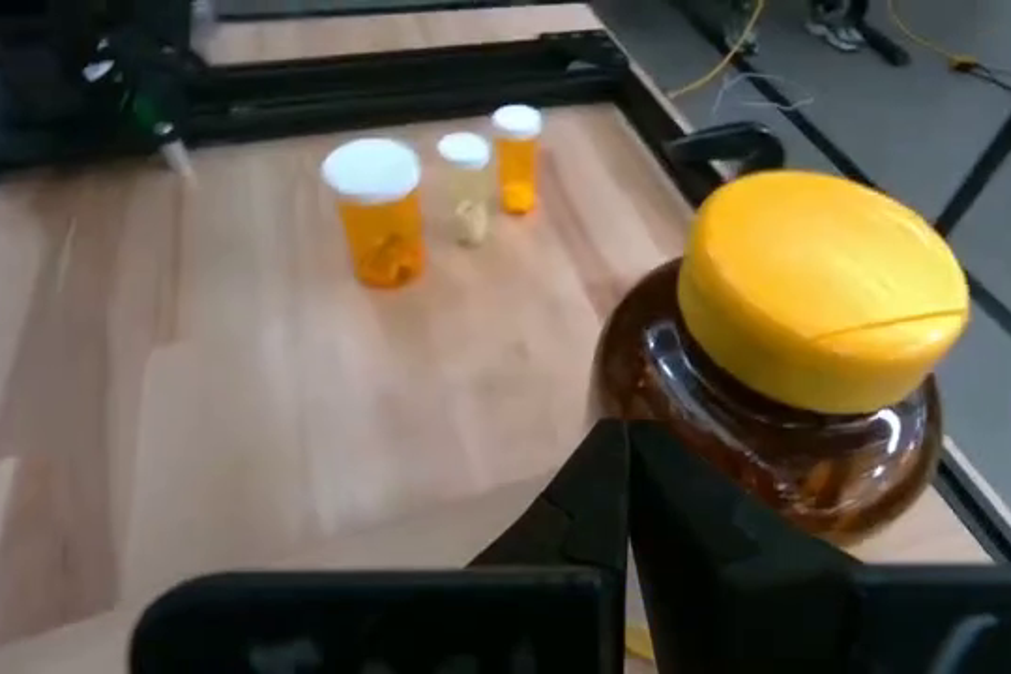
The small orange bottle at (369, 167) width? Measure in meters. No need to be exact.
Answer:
I'd put it at 0.04 meters.
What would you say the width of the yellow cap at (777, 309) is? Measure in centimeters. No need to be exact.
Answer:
Something like 5 centimeters.
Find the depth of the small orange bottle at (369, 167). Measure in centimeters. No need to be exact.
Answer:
The small orange bottle at (369, 167) sits about 29 centimeters away.
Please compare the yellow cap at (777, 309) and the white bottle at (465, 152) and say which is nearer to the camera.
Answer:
Going with the yellow cap.
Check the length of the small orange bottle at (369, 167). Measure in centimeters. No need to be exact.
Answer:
It's about 8 centimeters long.
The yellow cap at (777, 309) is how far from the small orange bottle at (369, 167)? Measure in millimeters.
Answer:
About 238 millimeters.
